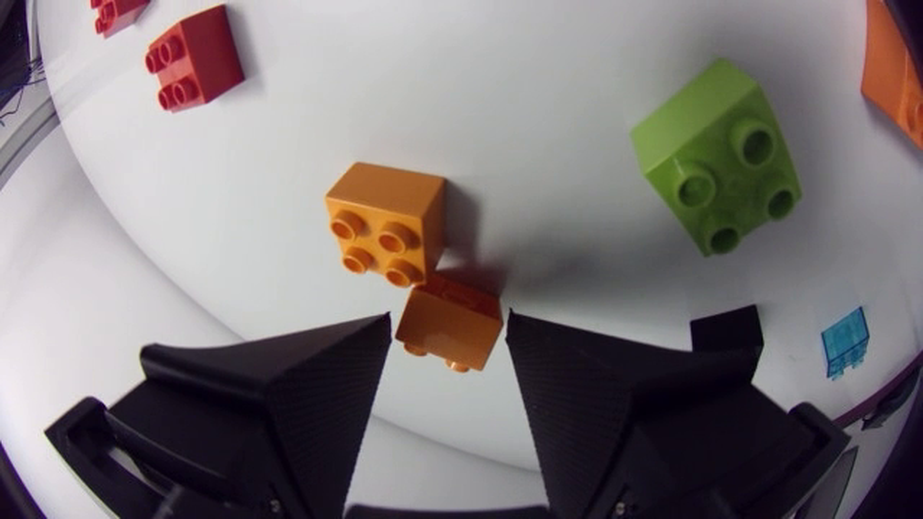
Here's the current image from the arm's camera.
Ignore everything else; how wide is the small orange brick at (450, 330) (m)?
0.038 m
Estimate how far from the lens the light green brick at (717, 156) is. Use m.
0.044 m
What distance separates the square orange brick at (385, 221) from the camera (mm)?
89 mm
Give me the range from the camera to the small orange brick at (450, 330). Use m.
0.123 m
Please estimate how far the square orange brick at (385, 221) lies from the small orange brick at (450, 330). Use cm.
5.6 cm
